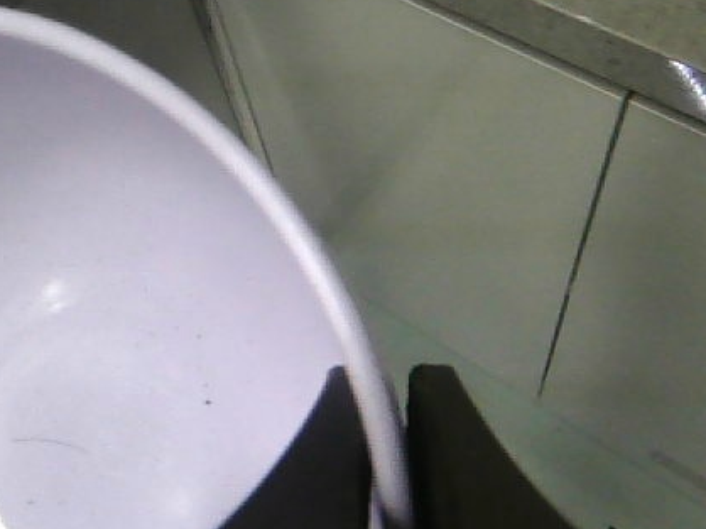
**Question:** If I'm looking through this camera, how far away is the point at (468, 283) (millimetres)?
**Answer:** roughly 857 millimeters

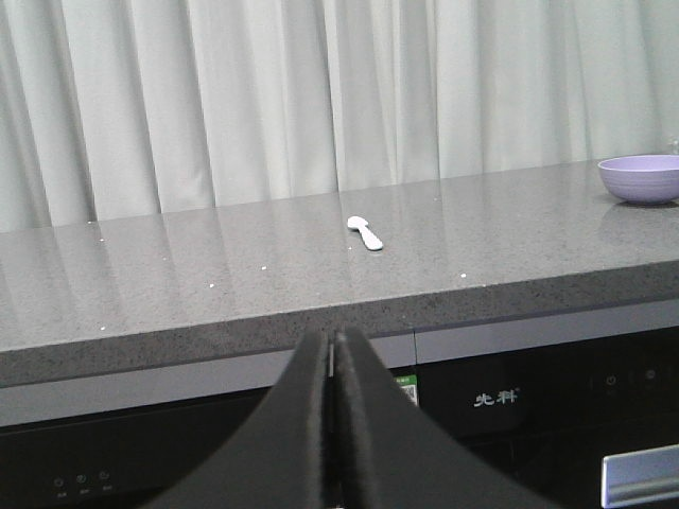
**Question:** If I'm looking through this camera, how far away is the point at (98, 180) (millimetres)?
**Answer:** roughly 1138 millimeters

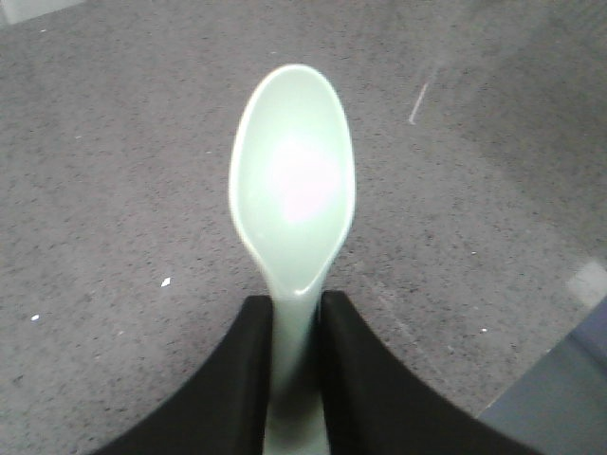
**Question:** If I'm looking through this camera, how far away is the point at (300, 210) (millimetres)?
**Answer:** roughly 121 millimeters

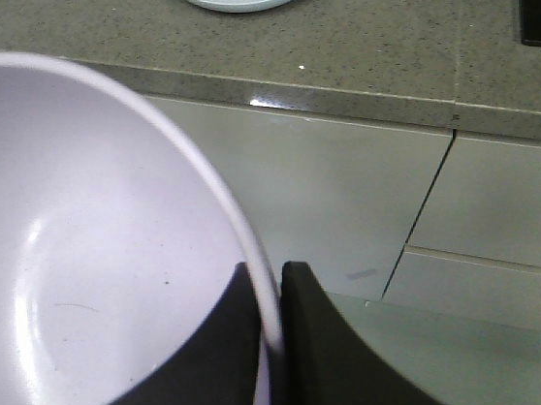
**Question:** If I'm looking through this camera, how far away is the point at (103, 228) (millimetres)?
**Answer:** roughly 155 millimeters

